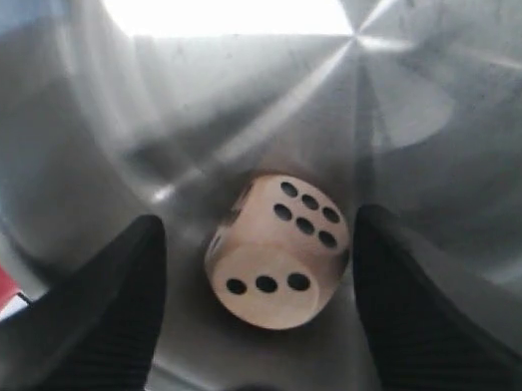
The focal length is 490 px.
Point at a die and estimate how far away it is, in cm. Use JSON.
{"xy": [276, 255], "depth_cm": 11.1}
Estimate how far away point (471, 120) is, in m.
0.122
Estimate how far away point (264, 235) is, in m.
0.113
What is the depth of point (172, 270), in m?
0.136
